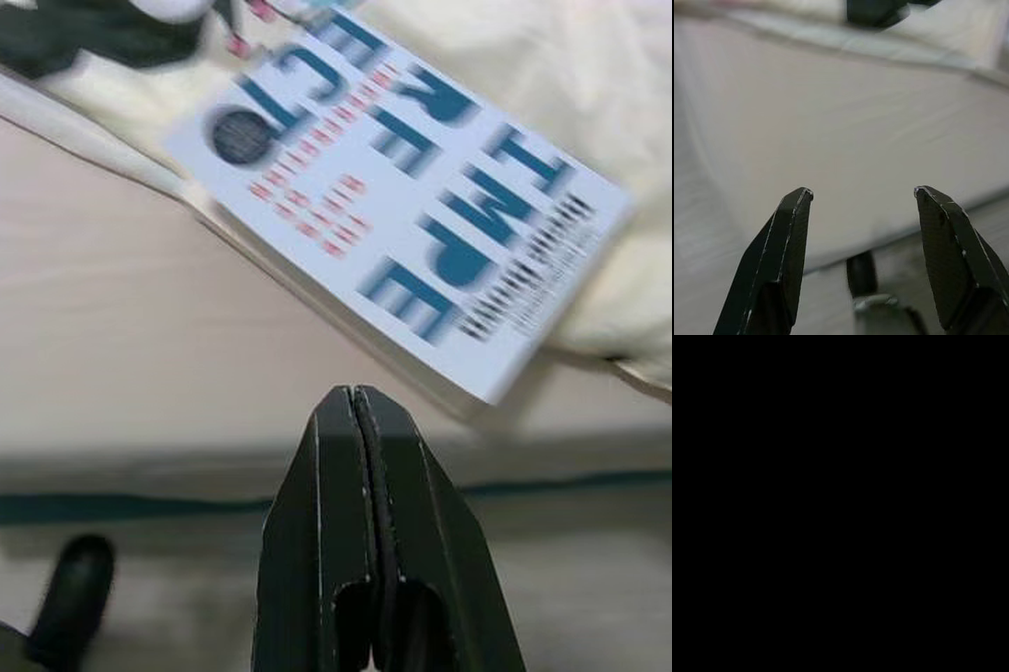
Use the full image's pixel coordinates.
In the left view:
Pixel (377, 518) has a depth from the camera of 73 millimeters.
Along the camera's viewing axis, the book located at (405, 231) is 310 millimeters out.
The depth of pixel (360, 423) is 90 millimeters.
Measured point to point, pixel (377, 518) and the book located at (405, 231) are 252 millimeters apart.
